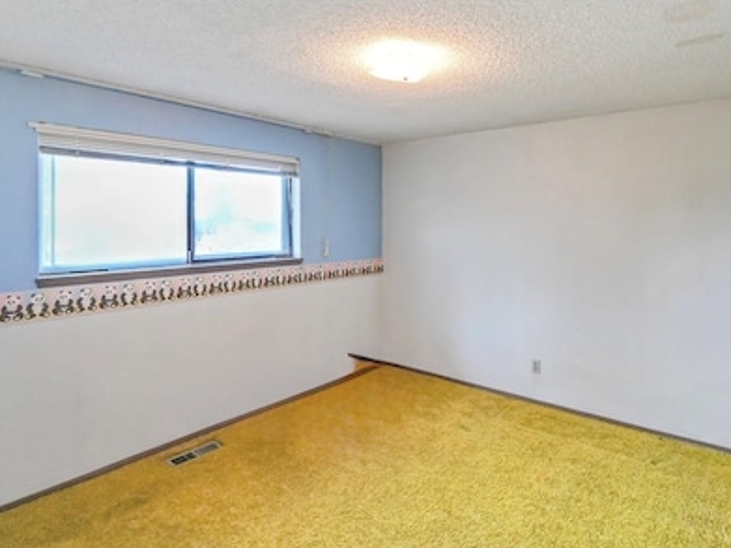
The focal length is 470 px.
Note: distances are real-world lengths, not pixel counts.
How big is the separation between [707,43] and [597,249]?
168cm

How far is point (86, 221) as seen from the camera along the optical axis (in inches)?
114

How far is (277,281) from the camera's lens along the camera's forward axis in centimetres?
383

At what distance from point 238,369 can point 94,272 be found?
1.19 meters

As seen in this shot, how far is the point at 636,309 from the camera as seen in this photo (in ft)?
10.3

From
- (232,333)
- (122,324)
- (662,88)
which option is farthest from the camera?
(232,333)

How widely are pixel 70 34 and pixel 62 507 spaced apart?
228cm

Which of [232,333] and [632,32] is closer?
[632,32]

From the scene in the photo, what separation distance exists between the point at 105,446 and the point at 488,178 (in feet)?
10.7

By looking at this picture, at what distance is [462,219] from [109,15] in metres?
2.97

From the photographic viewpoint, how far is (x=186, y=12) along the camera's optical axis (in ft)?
5.74

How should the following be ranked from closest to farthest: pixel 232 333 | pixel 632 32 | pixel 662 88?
pixel 632 32 < pixel 662 88 < pixel 232 333

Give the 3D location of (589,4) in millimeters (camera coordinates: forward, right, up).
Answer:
(1520, 808, 967)

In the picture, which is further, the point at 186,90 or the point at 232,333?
the point at 232,333

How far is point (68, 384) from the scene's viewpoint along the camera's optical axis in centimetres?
279

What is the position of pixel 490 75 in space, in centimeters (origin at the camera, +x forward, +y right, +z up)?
(236, 68, 107)

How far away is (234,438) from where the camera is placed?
3.33m

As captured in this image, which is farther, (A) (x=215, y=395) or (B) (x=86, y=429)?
(A) (x=215, y=395)

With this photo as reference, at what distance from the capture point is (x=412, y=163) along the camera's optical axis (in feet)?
14.4

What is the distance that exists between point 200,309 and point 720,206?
3492mm

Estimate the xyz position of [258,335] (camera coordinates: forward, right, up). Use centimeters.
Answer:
(371, -78, -45)

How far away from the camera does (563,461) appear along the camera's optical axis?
9.25 ft

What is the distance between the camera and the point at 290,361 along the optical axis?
3953 mm
